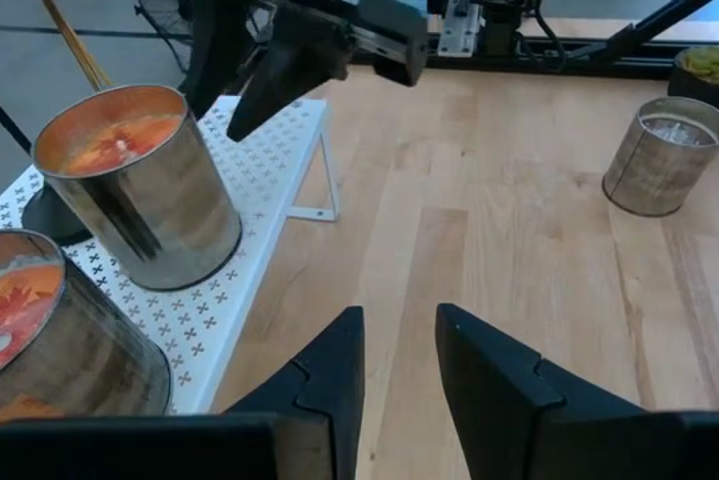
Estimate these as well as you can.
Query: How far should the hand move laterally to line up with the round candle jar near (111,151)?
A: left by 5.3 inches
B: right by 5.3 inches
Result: A
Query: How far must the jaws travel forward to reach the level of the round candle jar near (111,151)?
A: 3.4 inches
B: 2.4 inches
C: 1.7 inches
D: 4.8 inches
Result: D
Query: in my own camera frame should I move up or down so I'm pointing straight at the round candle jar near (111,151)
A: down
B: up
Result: B
